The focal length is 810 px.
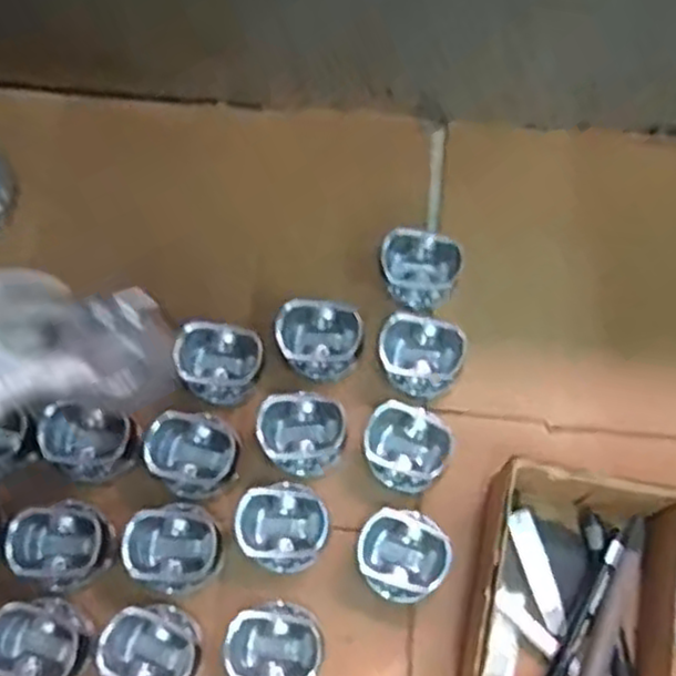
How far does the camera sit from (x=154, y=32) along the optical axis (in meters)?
0.82

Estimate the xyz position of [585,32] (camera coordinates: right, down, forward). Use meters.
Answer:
(0.210, -0.258, 0.688)

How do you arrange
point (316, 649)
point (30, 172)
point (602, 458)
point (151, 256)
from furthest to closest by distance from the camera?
1. point (151, 256)
2. point (30, 172)
3. point (602, 458)
4. point (316, 649)

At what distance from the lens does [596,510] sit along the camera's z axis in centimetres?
69.9

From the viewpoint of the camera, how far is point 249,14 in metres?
0.83

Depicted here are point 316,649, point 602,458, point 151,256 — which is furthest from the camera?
point 151,256

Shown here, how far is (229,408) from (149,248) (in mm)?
304

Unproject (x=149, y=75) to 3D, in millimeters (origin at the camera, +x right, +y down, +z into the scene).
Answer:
(-199, -276, 872)

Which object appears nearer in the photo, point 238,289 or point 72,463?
point 72,463

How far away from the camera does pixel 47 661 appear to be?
0.67 m

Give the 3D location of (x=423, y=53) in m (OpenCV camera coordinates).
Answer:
(0.080, -0.262, 0.755)

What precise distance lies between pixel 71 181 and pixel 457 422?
0.48 metres

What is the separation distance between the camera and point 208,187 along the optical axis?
948mm

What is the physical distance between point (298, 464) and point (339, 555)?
0.283 feet

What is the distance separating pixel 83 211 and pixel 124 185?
0.176ft

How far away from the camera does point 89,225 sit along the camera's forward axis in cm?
92.2

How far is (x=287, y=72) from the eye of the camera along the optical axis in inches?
35.60

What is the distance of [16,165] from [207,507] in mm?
403

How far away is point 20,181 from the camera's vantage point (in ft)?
2.77

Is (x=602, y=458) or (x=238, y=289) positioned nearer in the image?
(x=602, y=458)

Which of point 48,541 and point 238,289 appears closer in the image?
point 48,541

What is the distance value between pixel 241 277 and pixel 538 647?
0.59 m

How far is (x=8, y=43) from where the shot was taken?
31.65 inches
